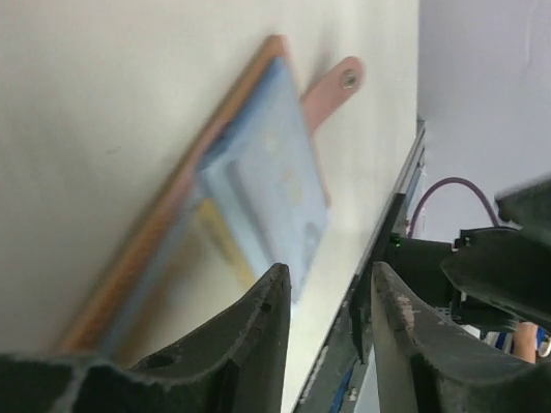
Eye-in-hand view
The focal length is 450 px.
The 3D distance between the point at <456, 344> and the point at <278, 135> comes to 12.4 centimeters.
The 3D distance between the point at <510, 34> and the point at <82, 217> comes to 60.0 centimeters.
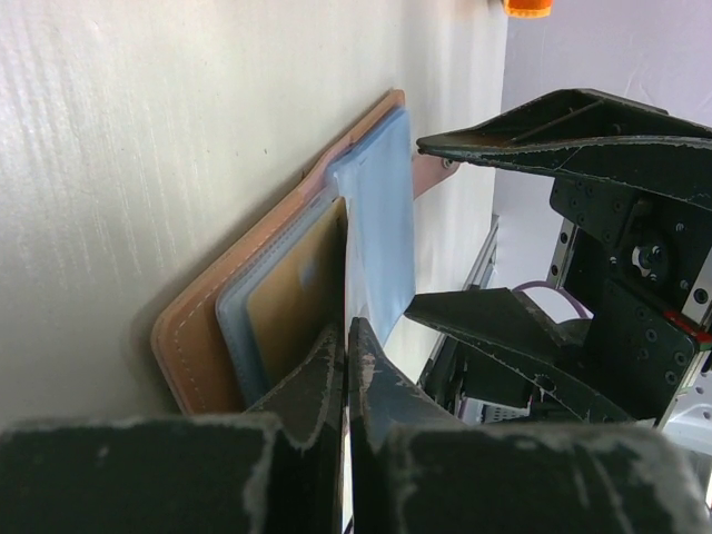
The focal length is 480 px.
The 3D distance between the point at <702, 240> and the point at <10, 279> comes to 21.5 centimeters.
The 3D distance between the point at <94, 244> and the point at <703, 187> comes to 17.7 centimeters.
